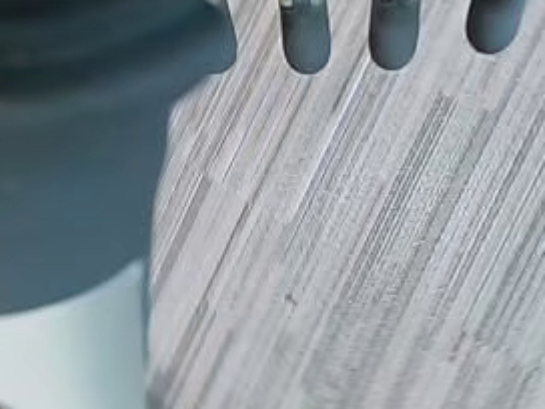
Comparing the surface at x=429, y=397 with the surface at x=63, y=323, the object at greater depth is the surface at x=429, y=397.
The surface at x=185, y=387 and the surface at x=375, y=157 are 40.5 cm apart.
The depth of the surface at x=375, y=157 is 76.5 cm.
The camera is separated from the surface at x=243, y=193 by 88.8 cm.
The surface at x=185, y=387 has a depth from the camera of 86.6 cm.
